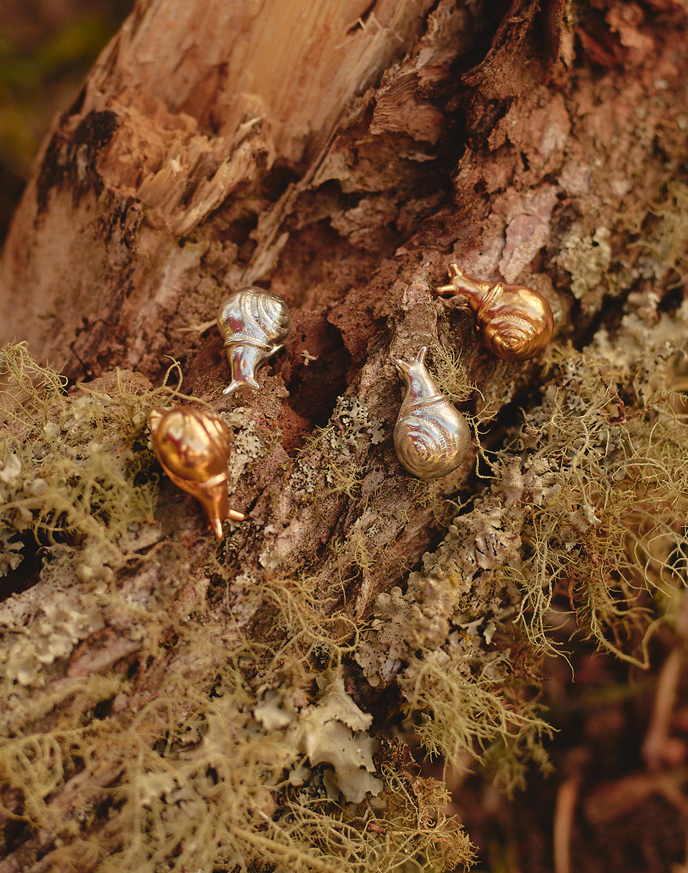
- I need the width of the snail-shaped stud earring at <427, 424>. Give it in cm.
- Roughly 0.7 cm
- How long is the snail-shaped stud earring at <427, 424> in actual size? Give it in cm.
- Roughly 1.2 cm
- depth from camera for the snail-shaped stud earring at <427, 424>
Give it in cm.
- Roughly 7.7 cm
